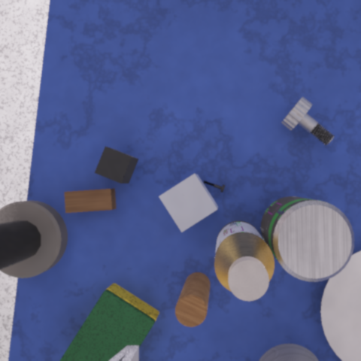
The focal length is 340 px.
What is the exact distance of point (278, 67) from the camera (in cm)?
40.8

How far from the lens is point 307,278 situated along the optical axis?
0.973ft

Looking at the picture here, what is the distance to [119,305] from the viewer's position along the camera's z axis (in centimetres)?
39.6

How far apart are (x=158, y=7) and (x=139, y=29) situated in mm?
35

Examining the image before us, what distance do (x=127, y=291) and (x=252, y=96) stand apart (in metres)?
0.280

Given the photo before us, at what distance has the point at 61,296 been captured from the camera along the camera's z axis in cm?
43.9

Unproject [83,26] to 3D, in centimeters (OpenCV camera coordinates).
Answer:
(-11.7, -19.0, 43.9)

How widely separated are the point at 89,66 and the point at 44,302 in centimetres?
29.2

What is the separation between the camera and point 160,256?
16.68 inches

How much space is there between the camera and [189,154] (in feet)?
1.380

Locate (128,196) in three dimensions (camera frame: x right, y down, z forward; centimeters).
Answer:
(-6.2, 2.0, 42.9)

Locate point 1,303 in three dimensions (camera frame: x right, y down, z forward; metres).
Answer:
(-0.699, 0.487, 1.460)

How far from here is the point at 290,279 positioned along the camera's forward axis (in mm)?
403

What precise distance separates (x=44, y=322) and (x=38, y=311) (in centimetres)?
1.4

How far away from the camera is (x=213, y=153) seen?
16.41 inches

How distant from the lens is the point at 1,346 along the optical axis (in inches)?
57.40
